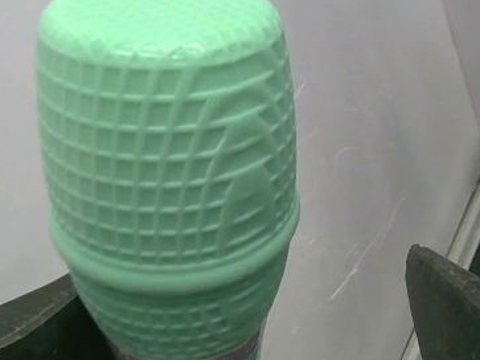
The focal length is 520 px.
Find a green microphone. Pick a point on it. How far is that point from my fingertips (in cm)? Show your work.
Where the fingertips would meet: pixel (274, 257), depth ~ 14.9 cm
Green microphone: pixel (169, 148), depth ~ 7.0 cm
Forward = object depth - fingertip depth = 7.0 - 14.9 = -7.9 cm
Right of the fingertips ~ -1.3 cm
Down from the fingertips ~ -2.4 cm
Distance = sqrt(forward**2 + right**2 + down**2) = sqrt((-7.9)**2 + (-1.3)**2 + (-2.4)**2) = 8.4 cm
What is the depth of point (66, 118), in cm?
7.0
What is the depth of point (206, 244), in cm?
7.9
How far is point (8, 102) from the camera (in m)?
0.265
